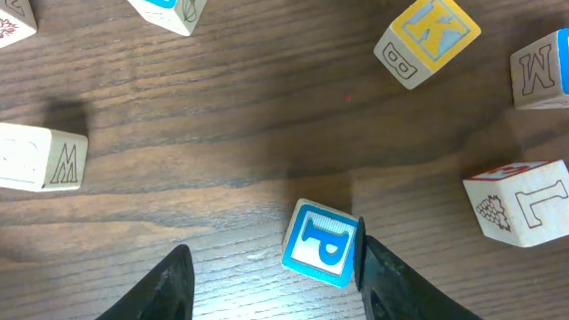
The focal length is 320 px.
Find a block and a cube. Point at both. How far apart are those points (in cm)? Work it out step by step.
Block: pixel (526, 203), depth ≈ 13.6 cm
Cube: pixel (318, 246), depth ≈ 13.9 cm
Difference in the image plane ≈ 9.0 cm
Depth difference = 13.9 - 13.6 = 0.3 cm
Straight-line distance = √(difference in the image plane² + depth difference²) = √(9.0² + 0.3²) = 9.0 cm
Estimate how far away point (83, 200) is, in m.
0.178
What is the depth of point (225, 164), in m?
0.175
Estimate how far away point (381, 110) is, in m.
0.173
